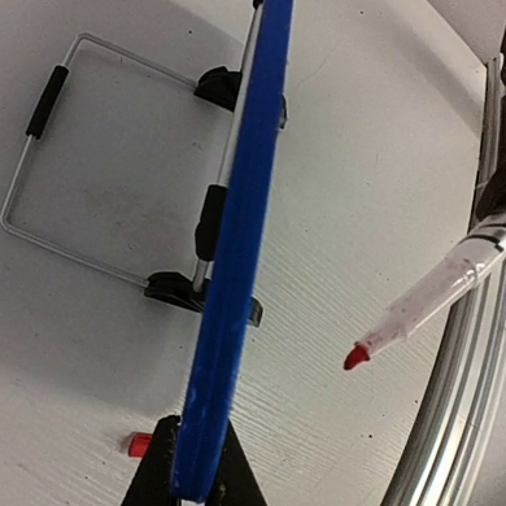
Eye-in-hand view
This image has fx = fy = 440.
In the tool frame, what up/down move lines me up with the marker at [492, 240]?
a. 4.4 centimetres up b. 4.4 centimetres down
a.
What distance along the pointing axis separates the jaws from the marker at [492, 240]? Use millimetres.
10 millimetres
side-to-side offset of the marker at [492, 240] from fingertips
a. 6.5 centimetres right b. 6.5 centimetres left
a.
